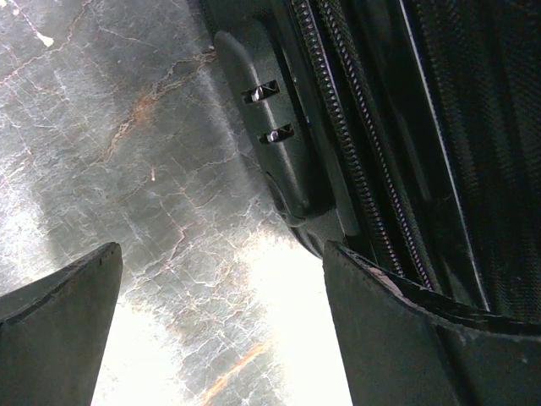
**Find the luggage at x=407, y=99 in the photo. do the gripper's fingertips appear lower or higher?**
lower

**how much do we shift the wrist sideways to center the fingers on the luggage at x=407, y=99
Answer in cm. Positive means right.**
+5.6

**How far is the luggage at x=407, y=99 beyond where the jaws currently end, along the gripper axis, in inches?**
0.5

